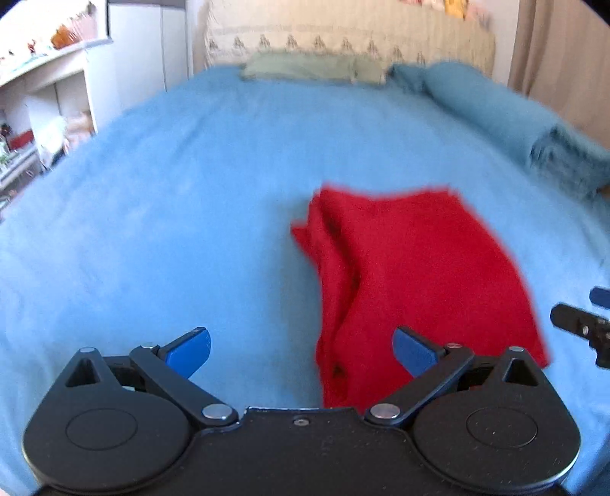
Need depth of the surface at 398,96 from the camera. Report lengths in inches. It's about 38.1 inches away.
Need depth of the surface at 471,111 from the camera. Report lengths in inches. It's about 28.8 inches away.
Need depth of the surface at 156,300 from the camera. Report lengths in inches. It's about 8.9 inches away.
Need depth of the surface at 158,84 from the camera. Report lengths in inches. It's about 44.2 inches away.
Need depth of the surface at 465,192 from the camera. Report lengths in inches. It's about 16.5 inches away.
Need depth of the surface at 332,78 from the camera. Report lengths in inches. It's about 42.5 inches away.
